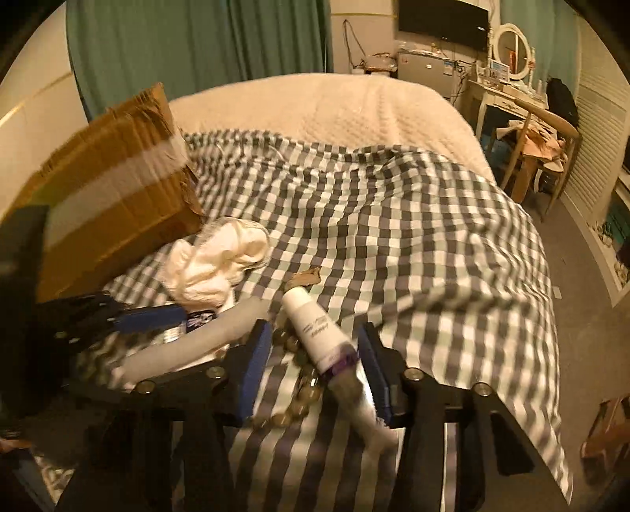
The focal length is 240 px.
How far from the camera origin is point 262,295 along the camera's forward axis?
0.191 metres

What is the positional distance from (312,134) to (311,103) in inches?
3.77

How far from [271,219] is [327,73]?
2.130 meters

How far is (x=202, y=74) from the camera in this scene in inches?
51.67

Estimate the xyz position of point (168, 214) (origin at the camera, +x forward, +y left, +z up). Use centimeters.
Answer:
(20.1, 14.0, 4.8)

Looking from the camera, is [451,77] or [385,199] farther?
[451,77]

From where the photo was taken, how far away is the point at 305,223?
0.234 m

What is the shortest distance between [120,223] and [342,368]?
0.222m

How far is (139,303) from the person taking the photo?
18.2 centimetres

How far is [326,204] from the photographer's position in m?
0.233

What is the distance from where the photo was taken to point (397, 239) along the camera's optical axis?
192 mm

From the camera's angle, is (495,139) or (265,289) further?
(495,139)

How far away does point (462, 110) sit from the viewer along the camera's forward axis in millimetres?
1382

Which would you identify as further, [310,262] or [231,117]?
[231,117]

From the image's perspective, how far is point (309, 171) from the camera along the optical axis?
26.9 centimetres

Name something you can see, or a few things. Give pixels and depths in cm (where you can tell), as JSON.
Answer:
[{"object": "frosted cylinder", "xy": [197, 347], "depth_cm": 15.4}, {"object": "beads", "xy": [299, 398], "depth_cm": 12.8}, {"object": "lace cloth", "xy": [217, 264]}, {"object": "cardboard box", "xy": [110, 205], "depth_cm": 15.3}, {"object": "small white bottle", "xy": [315, 331], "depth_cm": 14.3}]

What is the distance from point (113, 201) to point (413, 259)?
0.255 m

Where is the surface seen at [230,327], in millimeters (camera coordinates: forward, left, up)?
(168, 62, -46)
